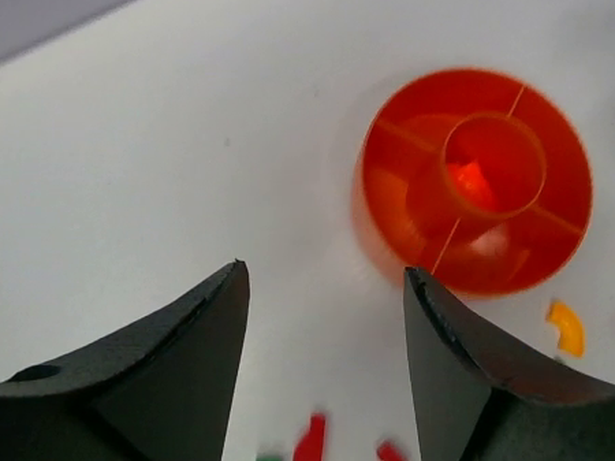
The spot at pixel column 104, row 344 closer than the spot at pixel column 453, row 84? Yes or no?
Yes
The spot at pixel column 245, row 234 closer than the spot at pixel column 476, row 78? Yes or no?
No
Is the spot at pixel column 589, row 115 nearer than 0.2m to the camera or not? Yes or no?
No
